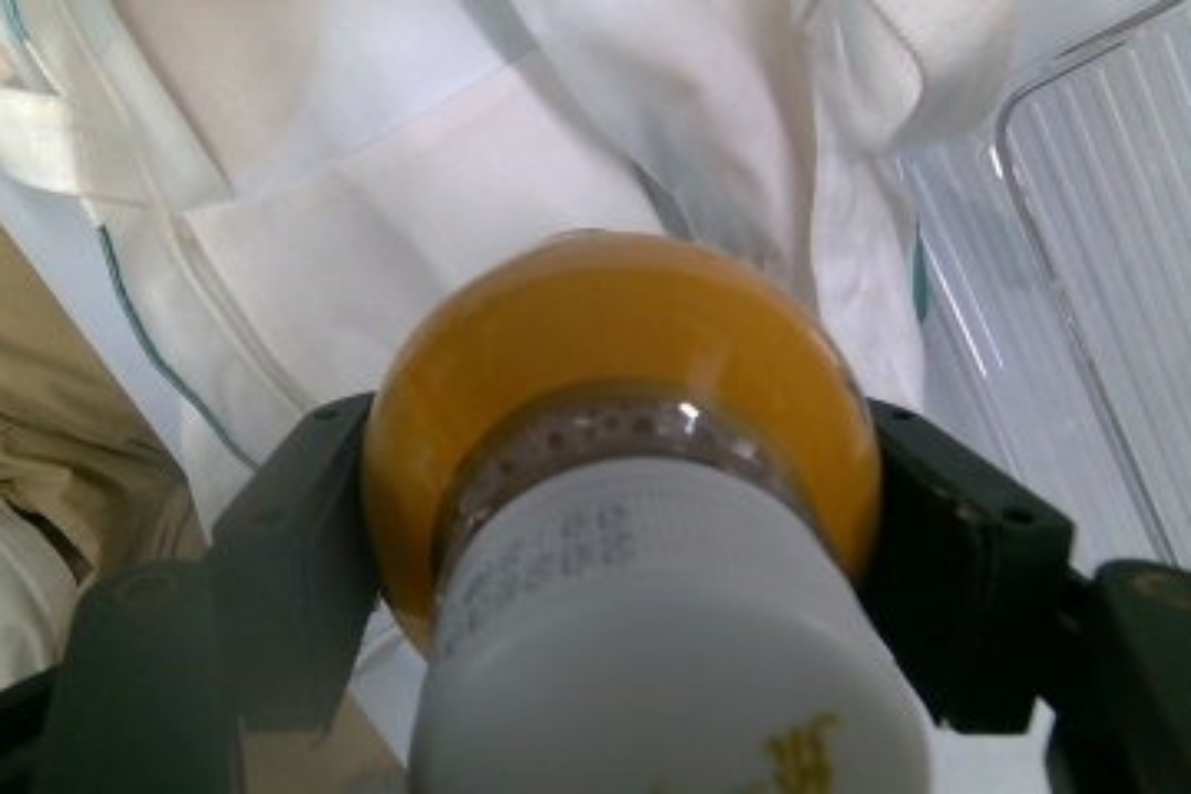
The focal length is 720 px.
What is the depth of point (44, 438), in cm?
37.7
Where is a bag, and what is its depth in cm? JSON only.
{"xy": [322, 153], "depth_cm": 25.6}
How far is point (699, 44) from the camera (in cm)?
17.4
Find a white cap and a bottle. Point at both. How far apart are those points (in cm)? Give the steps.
White cap: at (663, 660), depth ≈ 5.1 cm
Bottle: at (623, 458), depth ≈ 6.7 cm
Offset in the image plane ≈ 1.3 cm
Depth offset = 6.7 − 5.1 = 1.6 cm
Distance = √(offset in the image plane² + depth offset²) = √(1.3² + 1.6²) = 2.1 cm
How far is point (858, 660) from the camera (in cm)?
5.1
